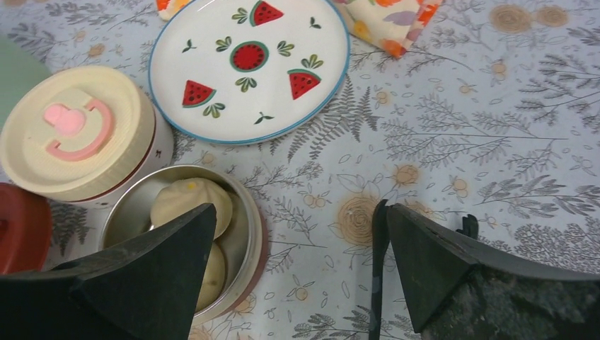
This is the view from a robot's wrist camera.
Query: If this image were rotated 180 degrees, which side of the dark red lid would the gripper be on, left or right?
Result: left
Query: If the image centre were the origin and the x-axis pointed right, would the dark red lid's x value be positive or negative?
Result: negative
